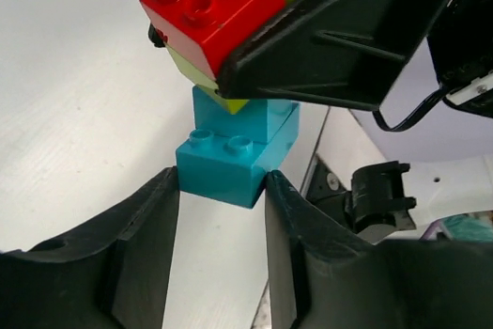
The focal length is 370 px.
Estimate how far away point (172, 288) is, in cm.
34.9
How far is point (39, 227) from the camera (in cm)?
29.0
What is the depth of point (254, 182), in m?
0.135
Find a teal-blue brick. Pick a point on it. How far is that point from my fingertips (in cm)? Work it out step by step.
Where the fingertips would meet: at (219, 177), depth ≈ 14.9 cm
Teal-blue brick: at (221, 167), depth ≈ 13.4 cm
Ahead = object depth - fingertip depth = 13.4 - 14.9 = -1.5 cm
Right of the fingertips ≈ 0.1 cm
Down from the fingertips ≈ -0.5 cm
Straight-line distance = sqrt(ahead^2 + right^2 + down^2) = sqrt((-1.5)^2 + 0.1^2 + (-0.5)^2) = 1.6 cm
